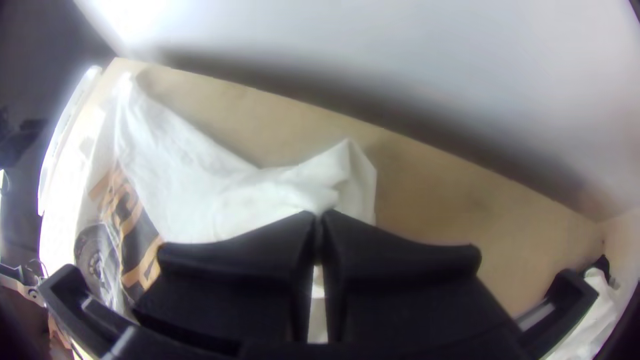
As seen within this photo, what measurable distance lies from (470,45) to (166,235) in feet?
1.26

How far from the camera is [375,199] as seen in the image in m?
0.20

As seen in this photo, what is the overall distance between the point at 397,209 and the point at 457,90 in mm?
178

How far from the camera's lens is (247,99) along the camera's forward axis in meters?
0.26

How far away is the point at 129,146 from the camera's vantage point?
261 millimetres

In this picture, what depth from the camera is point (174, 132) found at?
0.806 feet

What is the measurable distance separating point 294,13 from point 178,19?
30.5 centimetres

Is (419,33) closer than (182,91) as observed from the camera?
Yes

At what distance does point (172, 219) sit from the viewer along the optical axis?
0.20m

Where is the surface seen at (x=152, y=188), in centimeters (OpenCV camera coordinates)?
(-20.7, 4.4, 22.4)

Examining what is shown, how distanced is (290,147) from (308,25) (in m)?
0.17

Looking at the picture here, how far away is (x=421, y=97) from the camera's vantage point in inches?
11.56

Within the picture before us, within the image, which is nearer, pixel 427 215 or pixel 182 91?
pixel 427 215

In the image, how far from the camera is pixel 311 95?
41.6cm

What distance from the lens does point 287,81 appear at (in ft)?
1.35

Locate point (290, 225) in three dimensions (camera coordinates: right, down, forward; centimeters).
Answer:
(-1.0, 2.4, 7.3)

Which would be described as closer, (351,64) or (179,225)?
(179,225)

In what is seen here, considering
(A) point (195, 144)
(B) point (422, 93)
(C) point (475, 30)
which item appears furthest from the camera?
(B) point (422, 93)

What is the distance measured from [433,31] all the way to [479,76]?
78mm

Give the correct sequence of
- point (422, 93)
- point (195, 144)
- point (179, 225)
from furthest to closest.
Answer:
1. point (422, 93)
2. point (195, 144)
3. point (179, 225)

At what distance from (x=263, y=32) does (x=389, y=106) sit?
23.1 cm

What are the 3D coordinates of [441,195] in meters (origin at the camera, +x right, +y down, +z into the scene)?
(0.110, 0.039, 0.187)

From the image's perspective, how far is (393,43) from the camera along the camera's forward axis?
0.24 meters
